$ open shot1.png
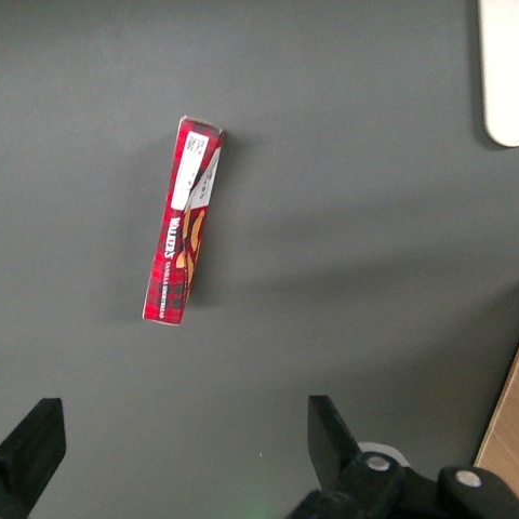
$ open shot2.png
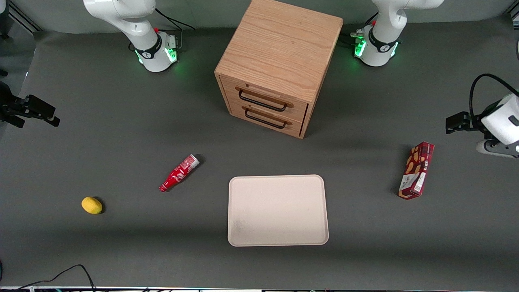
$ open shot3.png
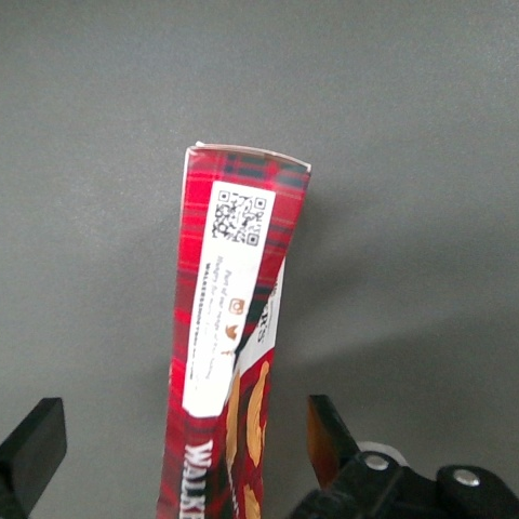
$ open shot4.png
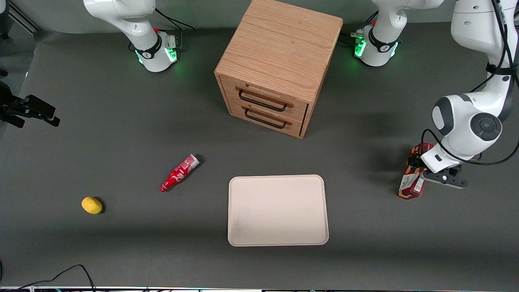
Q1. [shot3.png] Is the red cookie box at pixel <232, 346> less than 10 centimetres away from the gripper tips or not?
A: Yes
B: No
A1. A

